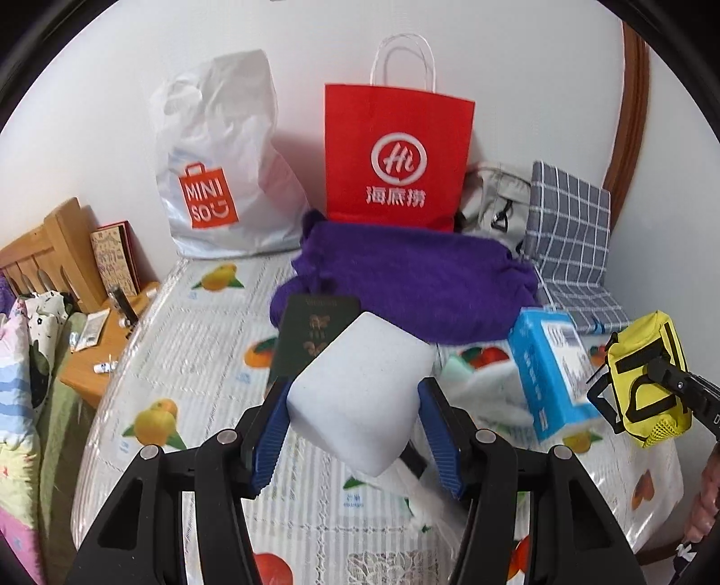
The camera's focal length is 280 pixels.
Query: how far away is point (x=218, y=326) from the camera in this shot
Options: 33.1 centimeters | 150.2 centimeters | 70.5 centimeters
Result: 33.1 centimeters
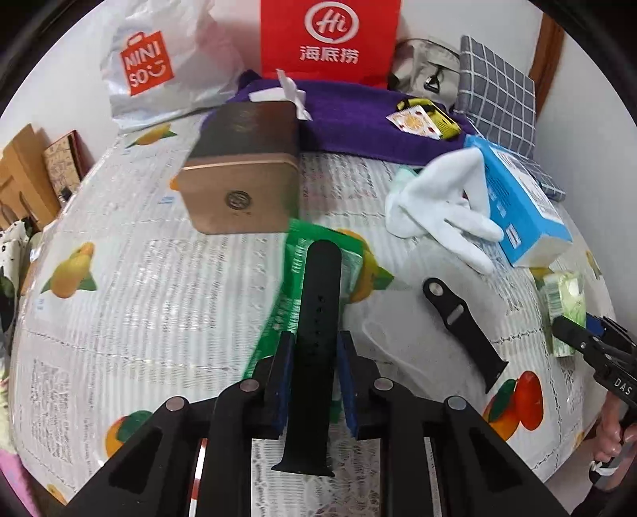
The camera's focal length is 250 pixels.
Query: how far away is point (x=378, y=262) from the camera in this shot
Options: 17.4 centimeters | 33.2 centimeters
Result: 17.4 centimeters
